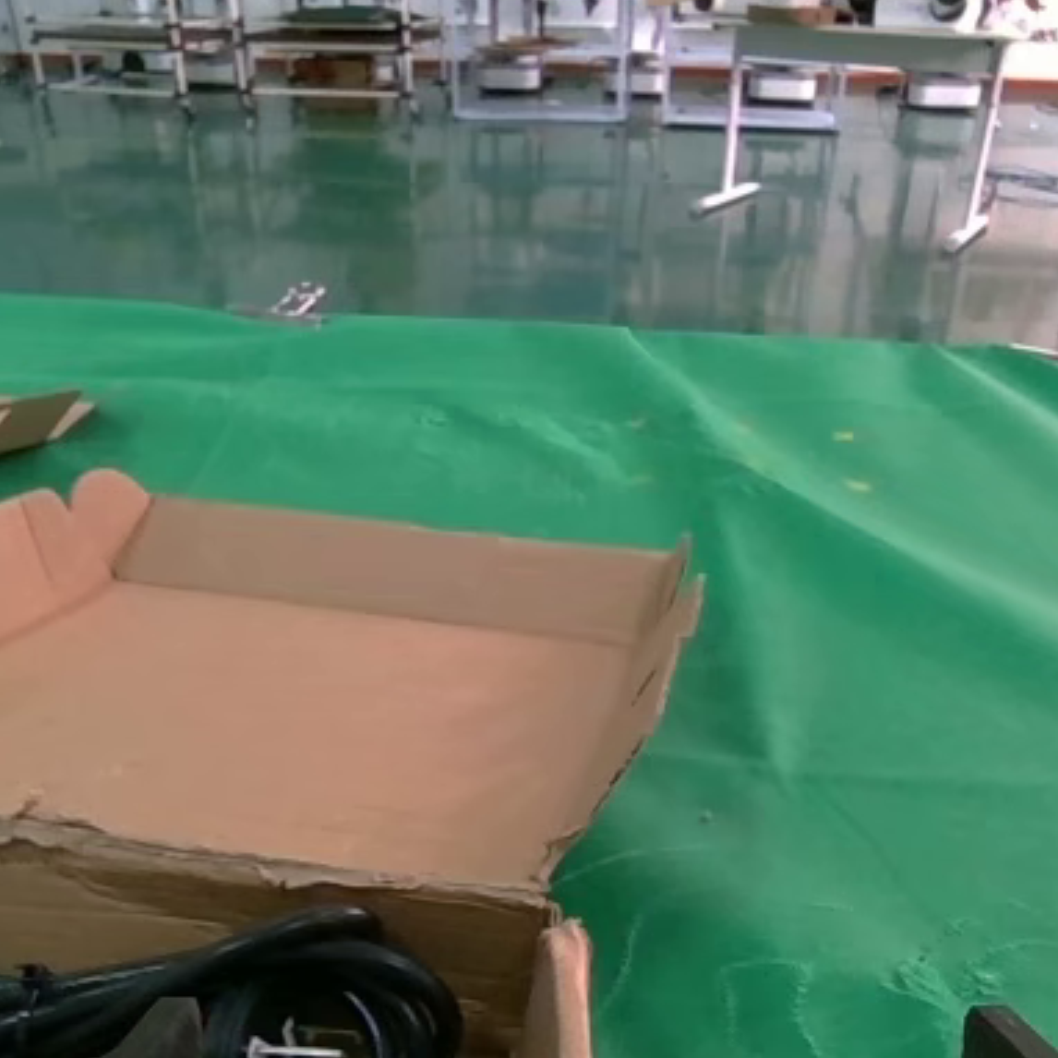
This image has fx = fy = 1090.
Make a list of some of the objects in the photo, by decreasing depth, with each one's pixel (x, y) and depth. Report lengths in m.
- metal rack: [674, 54], 4.345 m
- white folding table: [981, 56], 2.859 m

